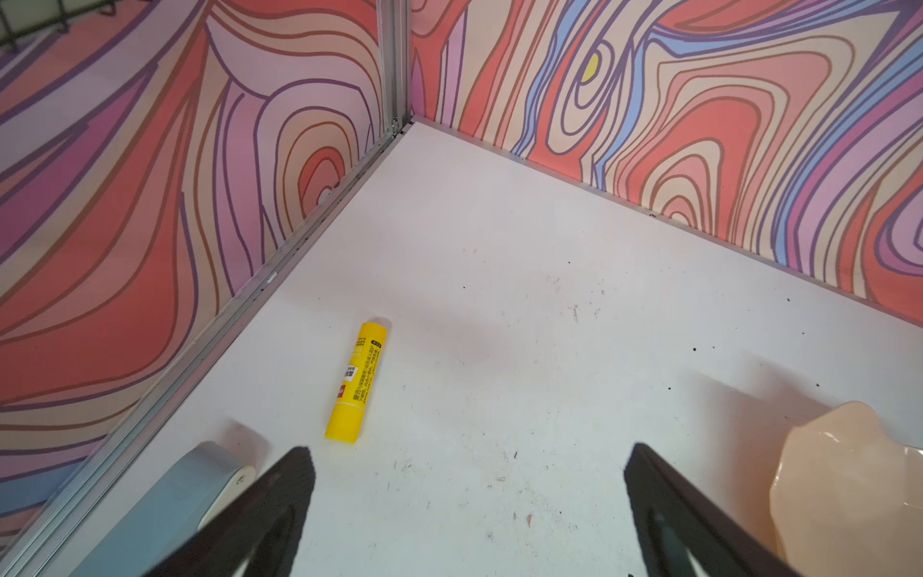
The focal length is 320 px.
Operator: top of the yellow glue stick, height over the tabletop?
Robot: 2.6 cm
